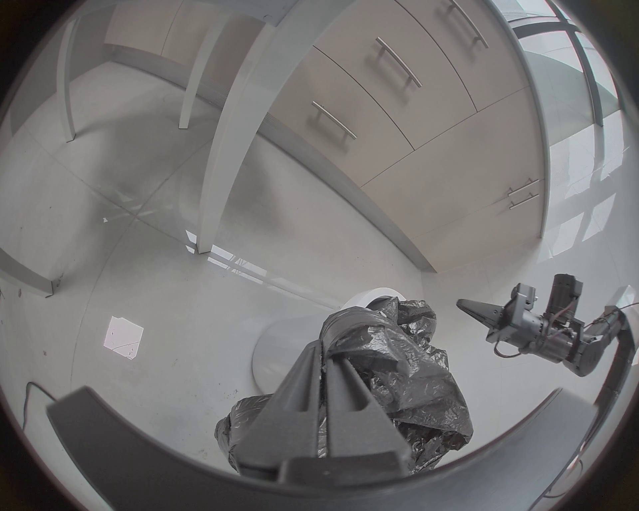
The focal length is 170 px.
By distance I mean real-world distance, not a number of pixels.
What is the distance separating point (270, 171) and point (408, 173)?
0.44 m

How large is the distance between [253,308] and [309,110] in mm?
525

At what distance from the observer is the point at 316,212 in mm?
558

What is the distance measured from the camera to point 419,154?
42.9cm

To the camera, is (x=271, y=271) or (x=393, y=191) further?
(x=393, y=191)

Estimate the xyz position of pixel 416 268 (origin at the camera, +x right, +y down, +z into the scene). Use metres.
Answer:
(0.625, 0.078, 1.022)

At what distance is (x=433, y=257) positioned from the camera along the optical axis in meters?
0.84

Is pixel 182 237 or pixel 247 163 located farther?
pixel 247 163

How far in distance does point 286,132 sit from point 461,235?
2.771ft

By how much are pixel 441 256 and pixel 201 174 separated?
1078mm

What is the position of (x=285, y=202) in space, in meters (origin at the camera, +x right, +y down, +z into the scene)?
(-0.098, -0.158, 0.485)

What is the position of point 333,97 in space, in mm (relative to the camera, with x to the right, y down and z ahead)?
(37, -414, 349)

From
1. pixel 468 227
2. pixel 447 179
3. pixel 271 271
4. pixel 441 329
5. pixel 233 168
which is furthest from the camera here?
pixel 441 329

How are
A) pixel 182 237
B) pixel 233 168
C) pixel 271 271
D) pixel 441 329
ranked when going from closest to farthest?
pixel 233 168
pixel 182 237
pixel 271 271
pixel 441 329

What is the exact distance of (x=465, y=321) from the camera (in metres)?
0.70

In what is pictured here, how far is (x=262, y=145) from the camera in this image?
50.0cm

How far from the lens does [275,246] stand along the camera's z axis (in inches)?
16.46

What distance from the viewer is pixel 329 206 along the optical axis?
618mm

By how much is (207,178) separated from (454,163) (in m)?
0.64

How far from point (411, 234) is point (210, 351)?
0.82 metres

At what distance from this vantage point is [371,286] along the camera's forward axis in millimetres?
628

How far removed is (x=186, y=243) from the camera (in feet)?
0.93

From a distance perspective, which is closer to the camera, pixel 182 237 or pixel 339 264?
pixel 182 237
